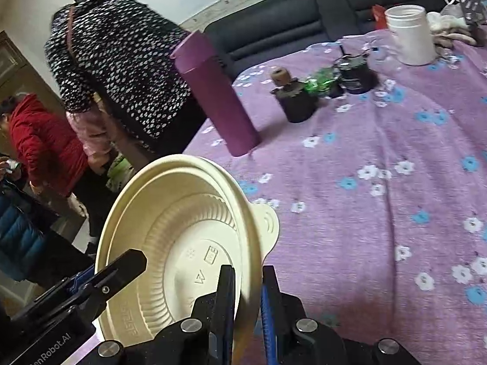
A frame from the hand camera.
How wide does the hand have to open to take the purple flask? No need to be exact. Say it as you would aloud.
Sixty-one millimetres.
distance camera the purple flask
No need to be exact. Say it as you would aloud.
Three hundred sixty millimetres.
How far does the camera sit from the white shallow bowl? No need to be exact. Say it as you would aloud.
One hundred eighty-four millimetres.
